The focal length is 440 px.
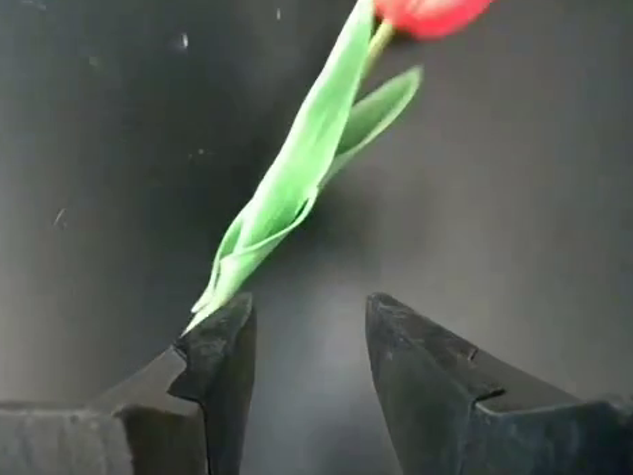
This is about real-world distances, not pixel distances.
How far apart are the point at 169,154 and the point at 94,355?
0.079 m

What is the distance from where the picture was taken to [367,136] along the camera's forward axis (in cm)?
14.2

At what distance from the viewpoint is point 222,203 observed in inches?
5.75

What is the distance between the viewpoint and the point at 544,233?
0.161m

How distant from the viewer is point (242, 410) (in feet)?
0.275

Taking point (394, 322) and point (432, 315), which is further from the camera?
point (432, 315)

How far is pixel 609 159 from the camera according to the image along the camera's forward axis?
157 mm

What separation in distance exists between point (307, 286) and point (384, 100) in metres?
0.067

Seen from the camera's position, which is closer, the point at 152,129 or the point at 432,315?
the point at 152,129

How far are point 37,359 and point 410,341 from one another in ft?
0.467

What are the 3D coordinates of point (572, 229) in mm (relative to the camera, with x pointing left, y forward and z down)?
(-89, 162, -3)

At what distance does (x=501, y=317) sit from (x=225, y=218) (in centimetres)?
10.7

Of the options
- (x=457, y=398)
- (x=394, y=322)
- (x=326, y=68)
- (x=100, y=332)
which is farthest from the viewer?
(x=100, y=332)

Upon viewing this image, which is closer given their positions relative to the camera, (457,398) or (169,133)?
(457,398)

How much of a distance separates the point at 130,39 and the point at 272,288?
9.3cm

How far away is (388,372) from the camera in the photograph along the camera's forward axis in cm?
9.1

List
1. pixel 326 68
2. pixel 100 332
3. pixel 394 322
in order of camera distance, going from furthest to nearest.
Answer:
pixel 100 332 → pixel 326 68 → pixel 394 322

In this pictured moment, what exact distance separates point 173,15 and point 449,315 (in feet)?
0.454

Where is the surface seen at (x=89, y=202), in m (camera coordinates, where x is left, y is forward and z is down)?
(0.077, 0.142, -0.012)

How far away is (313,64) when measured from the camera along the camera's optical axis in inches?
5.49

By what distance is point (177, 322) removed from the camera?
154 millimetres

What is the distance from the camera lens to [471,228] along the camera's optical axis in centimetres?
15.8

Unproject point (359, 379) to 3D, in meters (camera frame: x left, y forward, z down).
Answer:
(-0.016, 0.167, 0.054)
